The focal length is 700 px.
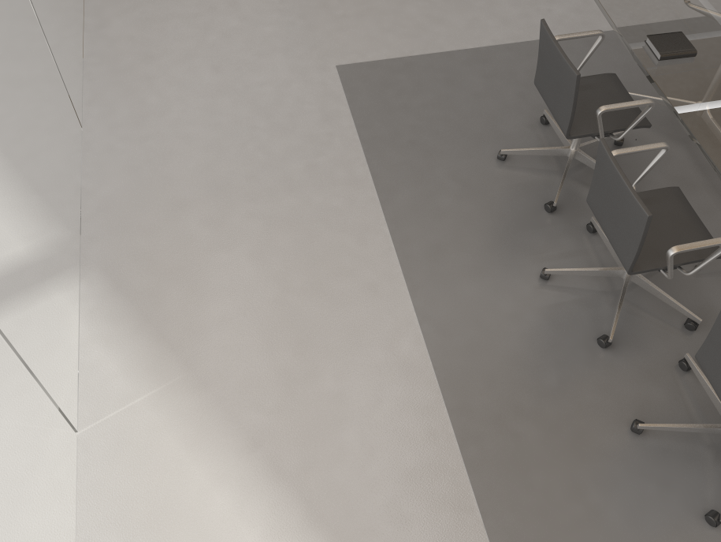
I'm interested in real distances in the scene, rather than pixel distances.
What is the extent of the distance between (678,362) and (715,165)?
87 centimetres

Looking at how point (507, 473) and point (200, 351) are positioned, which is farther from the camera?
point (200, 351)

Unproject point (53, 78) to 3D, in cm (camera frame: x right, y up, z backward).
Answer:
(-153, 96, -349)

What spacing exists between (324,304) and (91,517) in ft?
4.29

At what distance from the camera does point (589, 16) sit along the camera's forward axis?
4.68 m

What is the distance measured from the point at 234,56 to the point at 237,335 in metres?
2.04

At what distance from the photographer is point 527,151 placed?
3763 mm

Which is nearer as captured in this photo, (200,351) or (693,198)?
(200,351)

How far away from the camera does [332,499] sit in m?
2.72

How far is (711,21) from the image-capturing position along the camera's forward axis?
3.42 m

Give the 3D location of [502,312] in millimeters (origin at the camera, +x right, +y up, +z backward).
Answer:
(659, -191, -3244)

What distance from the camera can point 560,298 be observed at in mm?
3295

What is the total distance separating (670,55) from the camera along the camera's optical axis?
3.20m

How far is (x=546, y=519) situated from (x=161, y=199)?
2400mm

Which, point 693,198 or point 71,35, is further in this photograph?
point 71,35

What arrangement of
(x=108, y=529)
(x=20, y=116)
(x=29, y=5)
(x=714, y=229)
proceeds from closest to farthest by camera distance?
1. (x=108, y=529)
2. (x=20, y=116)
3. (x=29, y=5)
4. (x=714, y=229)

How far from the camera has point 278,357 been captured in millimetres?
3088

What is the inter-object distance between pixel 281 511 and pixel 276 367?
2.08 ft

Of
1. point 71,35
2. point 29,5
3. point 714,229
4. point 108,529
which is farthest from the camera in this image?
point 71,35

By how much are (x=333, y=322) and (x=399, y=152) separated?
1.16m

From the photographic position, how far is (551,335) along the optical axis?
317 cm

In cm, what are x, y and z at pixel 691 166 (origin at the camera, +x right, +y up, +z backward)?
(182, 58, -384)

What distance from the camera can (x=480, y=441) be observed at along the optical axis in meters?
2.86
